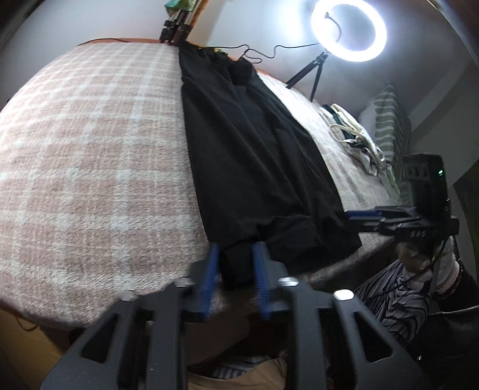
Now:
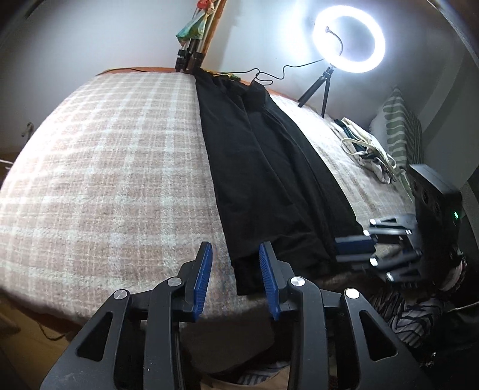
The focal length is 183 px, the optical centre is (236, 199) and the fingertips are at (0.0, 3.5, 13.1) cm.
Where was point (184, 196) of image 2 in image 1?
[145, 169]
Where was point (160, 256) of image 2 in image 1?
[109, 243]
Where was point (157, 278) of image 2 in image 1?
[104, 271]
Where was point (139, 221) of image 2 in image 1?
[88, 199]
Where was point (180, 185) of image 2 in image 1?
[142, 156]
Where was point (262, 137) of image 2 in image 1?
[246, 111]
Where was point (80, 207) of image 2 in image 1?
[31, 183]
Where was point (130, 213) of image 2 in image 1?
[80, 189]
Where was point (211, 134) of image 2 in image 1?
[190, 103]
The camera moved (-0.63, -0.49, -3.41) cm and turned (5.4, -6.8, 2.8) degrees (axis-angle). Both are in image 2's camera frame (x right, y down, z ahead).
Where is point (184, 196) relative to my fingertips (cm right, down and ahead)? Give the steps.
In image 1: (145, 169)
Lens distortion: too large to triangulate
Estimated depth ≈ 17.4 cm
Right of the camera ≈ -5.1 cm
Down from the camera ≈ -0.3 cm
Offset = (right, down, depth) − fingertips = (-5.1, -0.3, 17.4) − (0.0, 3.5, 13.1) = (-5.1, -3.8, 4.3) cm
If I closed now, would that point be between the fingertips? no
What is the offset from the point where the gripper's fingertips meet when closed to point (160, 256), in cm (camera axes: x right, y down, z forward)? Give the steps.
In image 1: (109, 243)
Lens distortion: too large to triangulate
Estimated depth ≈ 13.1 cm
Right of the camera ≈ -6.0 cm
Down from the camera ≈ 4.5 cm
Offset = (right, down, depth) − fingertips = (-6.0, 4.5, 13.1) − (0.0, 3.5, 13.1) = (-6.0, 1.0, 0.0) cm
If I closed now, would that point be between the fingertips? no
